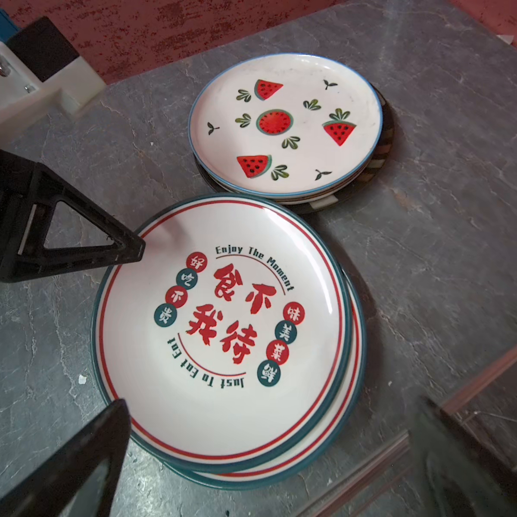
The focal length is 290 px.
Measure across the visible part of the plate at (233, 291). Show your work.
Actual size ≈ 20.0 cm
Opposite edges: (151, 220), (294, 445)
Size in the image = √((294 − 151)² + (445 − 220)²) = 267 px
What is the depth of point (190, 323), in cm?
24.4
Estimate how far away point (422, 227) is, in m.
0.28
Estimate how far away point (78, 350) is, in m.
0.27
